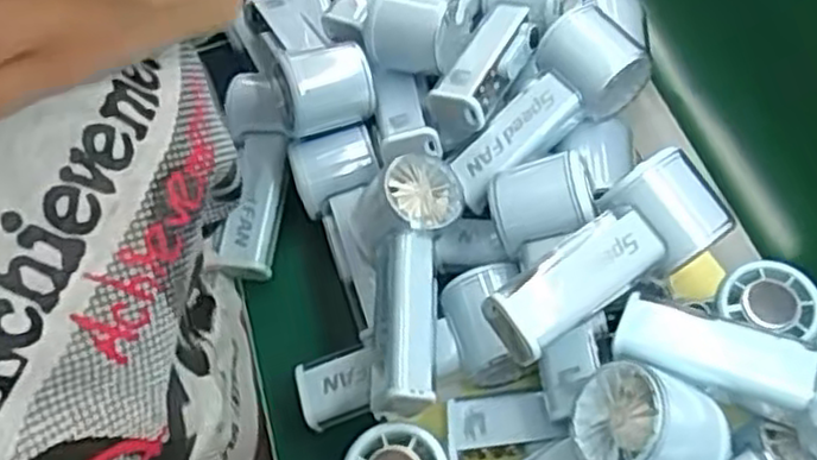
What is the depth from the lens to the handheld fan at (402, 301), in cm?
50.1
